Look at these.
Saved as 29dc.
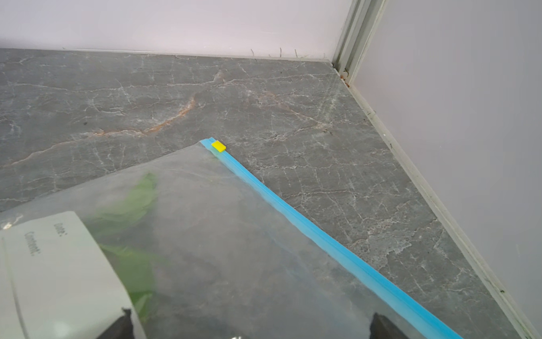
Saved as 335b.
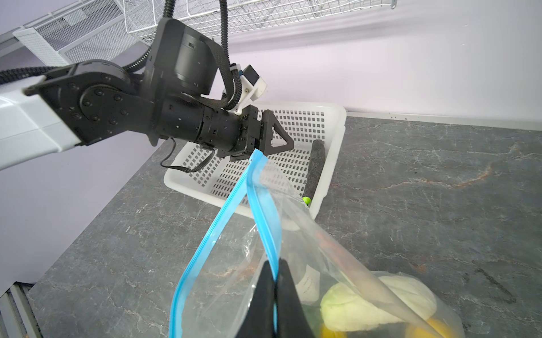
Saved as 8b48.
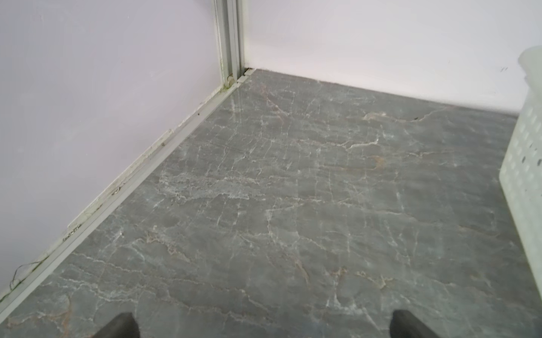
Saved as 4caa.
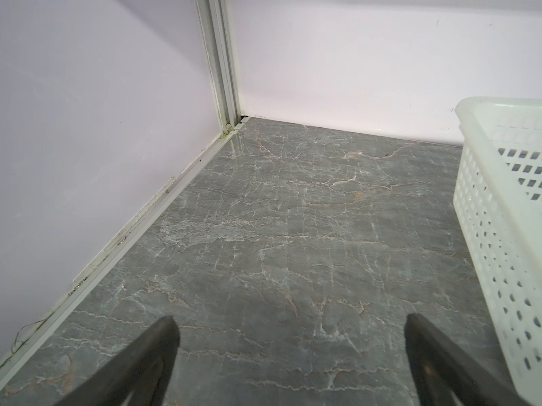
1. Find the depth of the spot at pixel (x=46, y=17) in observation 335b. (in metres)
Approx. 0.467 m.
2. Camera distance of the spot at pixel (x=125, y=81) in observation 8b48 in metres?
Approx. 0.289 m.
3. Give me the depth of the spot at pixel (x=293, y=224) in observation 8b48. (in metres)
Approx. 0.223 m.
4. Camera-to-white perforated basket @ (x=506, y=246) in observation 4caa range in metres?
Approx. 0.141 m.
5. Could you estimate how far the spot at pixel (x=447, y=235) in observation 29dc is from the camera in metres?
Approx. 0.251 m.
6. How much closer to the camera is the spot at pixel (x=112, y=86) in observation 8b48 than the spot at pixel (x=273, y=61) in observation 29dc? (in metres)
0.125 m.
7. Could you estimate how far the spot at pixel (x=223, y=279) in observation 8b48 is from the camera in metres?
Approx. 0.186 m.
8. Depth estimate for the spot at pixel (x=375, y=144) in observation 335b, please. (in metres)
Approx. 0.428 m.
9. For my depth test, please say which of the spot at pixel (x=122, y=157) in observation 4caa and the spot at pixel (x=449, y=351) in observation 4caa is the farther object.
The spot at pixel (x=122, y=157) in observation 4caa.
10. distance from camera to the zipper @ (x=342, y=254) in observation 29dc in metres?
Approx. 0.216 m.
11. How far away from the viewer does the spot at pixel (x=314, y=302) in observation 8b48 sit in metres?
Approx. 0.177 m.
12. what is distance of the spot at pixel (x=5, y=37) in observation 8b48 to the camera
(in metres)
Approx. 0.187 m.
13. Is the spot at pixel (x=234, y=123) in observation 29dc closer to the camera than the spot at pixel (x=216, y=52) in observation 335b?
No.
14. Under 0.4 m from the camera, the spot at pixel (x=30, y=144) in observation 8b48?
Yes.
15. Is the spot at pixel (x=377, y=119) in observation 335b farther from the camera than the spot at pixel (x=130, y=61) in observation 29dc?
Yes.
